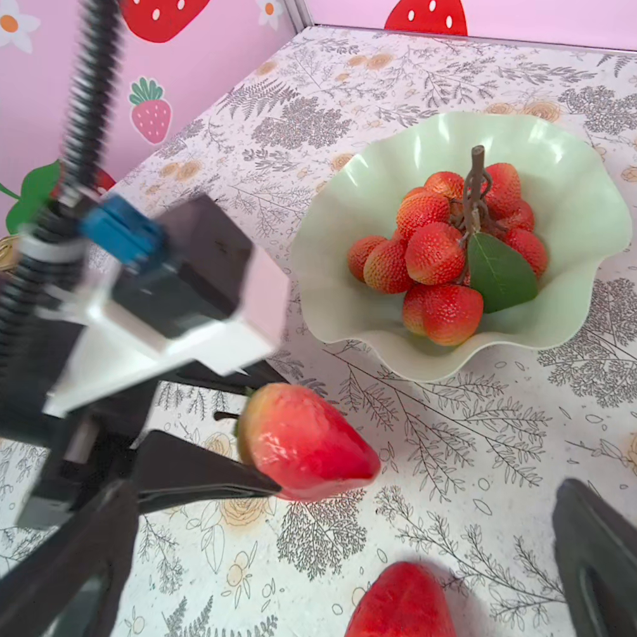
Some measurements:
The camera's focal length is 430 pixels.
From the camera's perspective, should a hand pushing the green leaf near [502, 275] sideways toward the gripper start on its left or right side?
right
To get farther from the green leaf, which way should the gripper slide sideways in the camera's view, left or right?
left
